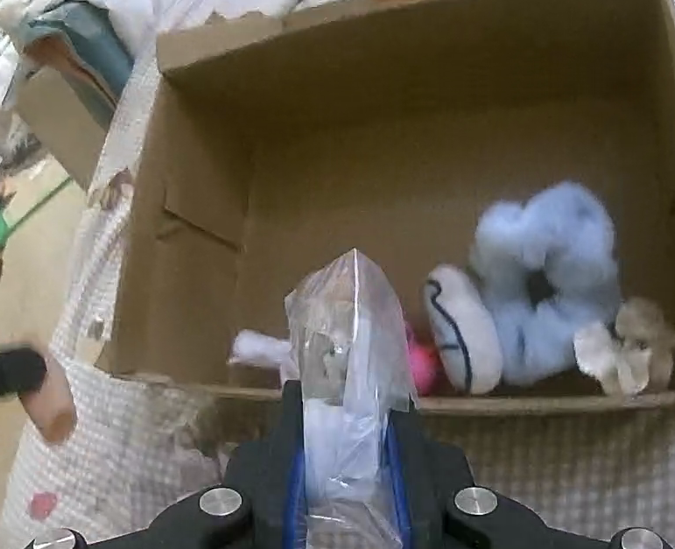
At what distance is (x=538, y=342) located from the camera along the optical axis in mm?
240

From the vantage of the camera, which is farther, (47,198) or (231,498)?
(47,198)

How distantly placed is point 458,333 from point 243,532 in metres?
0.19

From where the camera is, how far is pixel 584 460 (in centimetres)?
20.9

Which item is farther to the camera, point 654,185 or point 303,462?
point 654,185

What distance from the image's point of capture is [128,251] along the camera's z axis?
27.5 cm

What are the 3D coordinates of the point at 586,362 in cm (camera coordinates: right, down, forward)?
(10.9, 3.9, 21.8)

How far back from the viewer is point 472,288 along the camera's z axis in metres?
0.26

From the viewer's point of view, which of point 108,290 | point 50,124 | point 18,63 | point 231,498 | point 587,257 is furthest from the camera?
point 50,124

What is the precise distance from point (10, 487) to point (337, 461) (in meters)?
0.38

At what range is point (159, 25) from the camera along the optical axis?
0.65 metres

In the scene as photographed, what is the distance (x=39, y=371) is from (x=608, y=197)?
292 millimetres

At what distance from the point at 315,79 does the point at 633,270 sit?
0.683 ft

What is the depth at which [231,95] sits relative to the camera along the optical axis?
1.048ft

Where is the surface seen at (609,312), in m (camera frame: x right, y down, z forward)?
(0.132, 0.019, 0.238)

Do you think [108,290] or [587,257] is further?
[108,290]

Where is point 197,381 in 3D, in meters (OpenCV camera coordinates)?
(-0.085, 0.065, 0.316)

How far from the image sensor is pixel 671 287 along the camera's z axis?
23.8cm

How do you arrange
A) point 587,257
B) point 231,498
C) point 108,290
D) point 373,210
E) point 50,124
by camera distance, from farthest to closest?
point 50,124 > point 108,290 > point 373,210 > point 587,257 > point 231,498

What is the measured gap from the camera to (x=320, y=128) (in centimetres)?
35.5

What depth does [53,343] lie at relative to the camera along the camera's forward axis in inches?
17.18

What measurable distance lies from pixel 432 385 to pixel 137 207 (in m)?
0.18

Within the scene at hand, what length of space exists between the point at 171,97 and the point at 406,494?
0.951 ft
